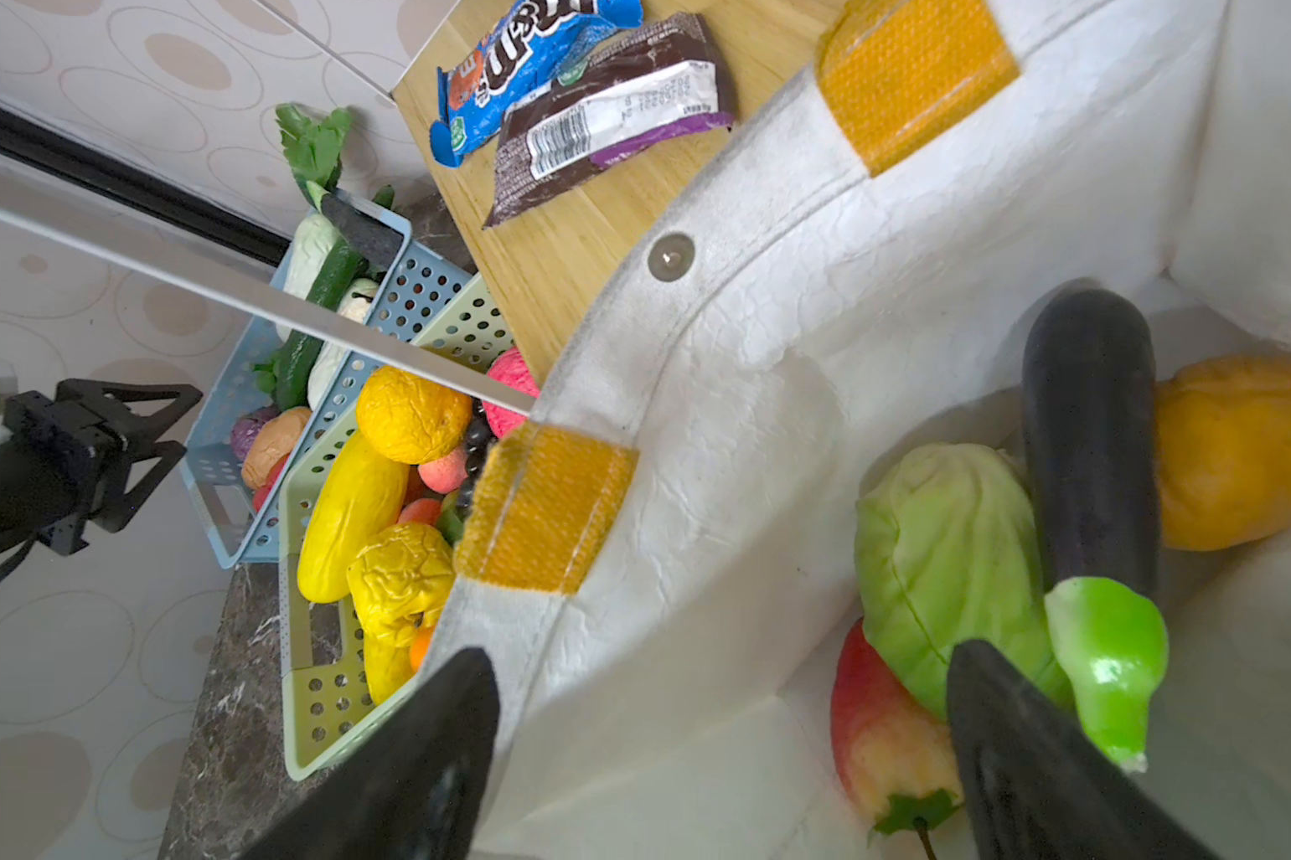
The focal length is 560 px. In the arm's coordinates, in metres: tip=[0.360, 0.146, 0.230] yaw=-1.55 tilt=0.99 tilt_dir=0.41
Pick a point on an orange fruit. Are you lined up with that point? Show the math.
Orange fruit: pixel (1257, 418)
Going straight down, the gripper lands at: (899, 641)
Offset right in the picture ≈ 0.121 m
Offset up in the picture ≈ 0.063 m
Picture right, in the arm's axes = (cos(yaw), sin(yaw)) = (cos(-1.55), sin(-1.55)) = (0.021, -1.000)
Picture up, in the arm's axes = (-sin(yaw), cos(yaw)) = (1.000, 0.021)
Move = offset right · picture right + offset up · picture up = 0.121 · (0.021, -1.000) + 0.063 · (1.000, 0.021) = (0.066, -0.120) m
New position = tip + move = (0.360, 0.146) + (0.066, -0.120) = (0.426, 0.026) m
Length of the move = √(0.066² + (-0.120)²) = 0.137 m
Lined up (within 0.02 m)? 0.137 ≥ 0.02, so no
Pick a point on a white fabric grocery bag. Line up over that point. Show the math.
White fabric grocery bag: pixel (1252, 142)
Going straight down, the gripper lands at: (899, 641)
Offset right in the picture ≈ 0.119 m
Offset up in the picture ≈ 0.115 m
Picture right, in the arm's axes = (cos(yaw), sin(yaw)) = (cos(-1.55), sin(-1.55)) = (0.021, -1.000)
Picture up, in the arm's axes = (-sin(yaw), cos(yaw)) = (1.000, 0.021)
Move = offset right · picture right + offset up · picture up = 0.119 · (0.021, -1.000) + 0.115 · (1.000, 0.021) = (0.117, -0.117) m
New position = tip + move = (0.360, 0.146) + (0.117, -0.117) = (0.477, 0.029) m
Length of the move = √(0.117² + (-0.117)²) = 0.165 m
Lined up before the move (within 0.02 m)? 0.165 ≥ 0.02, so no
